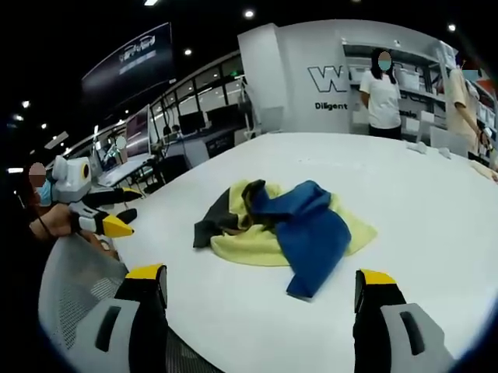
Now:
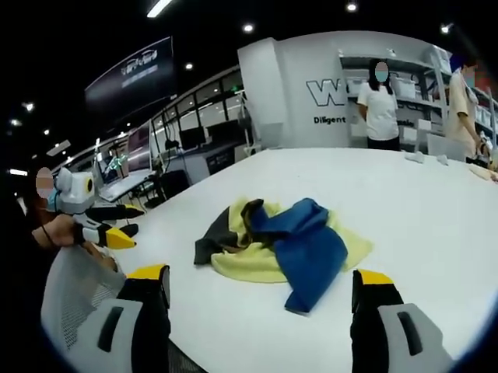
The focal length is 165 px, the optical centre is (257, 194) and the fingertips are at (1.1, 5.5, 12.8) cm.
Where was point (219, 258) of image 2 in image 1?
[219, 240]
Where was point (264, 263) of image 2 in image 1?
[266, 246]
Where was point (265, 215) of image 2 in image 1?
[267, 197]
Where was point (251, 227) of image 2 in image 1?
[252, 208]
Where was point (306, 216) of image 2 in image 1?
[308, 198]
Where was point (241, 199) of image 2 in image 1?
[242, 181]
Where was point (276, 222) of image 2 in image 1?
[277, 204]
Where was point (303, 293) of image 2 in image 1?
[306, 277]
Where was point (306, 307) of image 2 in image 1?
[309, 292]
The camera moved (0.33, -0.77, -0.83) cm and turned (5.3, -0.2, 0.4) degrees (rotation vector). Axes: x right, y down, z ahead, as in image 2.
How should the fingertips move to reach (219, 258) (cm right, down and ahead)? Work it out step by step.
Match in image 1: (219, 240)
Lens distortion: small
With the camera's turn undone = (219, 240) rotated by (-5.3, 0.2, -0.4) degrees = (219, 257)
Disparity in y = 257 - 258 = -1 px, too small to triangulate
Depth by eye: about 26.2 cm
Right of the camera: about -6.5 cm
Down from the camera: about 10.9 cm
From the fingertips = (right, down, depth) - fingertips = (-6.5, 10.9, 26.2) - (1.1, 5.5, 12.8) = (-7.6, 5.4, 13.4) cm
Between the fingers? no
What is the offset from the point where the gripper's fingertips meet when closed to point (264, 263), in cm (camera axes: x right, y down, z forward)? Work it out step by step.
Match in image 1: (266, 246)
Lens distortion: small
With the camera's turn undone = (266, 246) rotated by (-5.3, 0.2, -0.4) degrees = (267, 263)
Disparity in x = 267 - 264 = 3 px, too small to triangulate
Depth by eye: about 24.9 cm
Right of the camera: about 1.1 cm
Down from the camera: about 11.1 cm
From the fingertips = (right, down, depth) - fingertips = (1.1, 11.1, 24.9) - (1.1, 5.5, 12.8) = (0.0, 5.6, 12.1) cm
Between the fingers? no
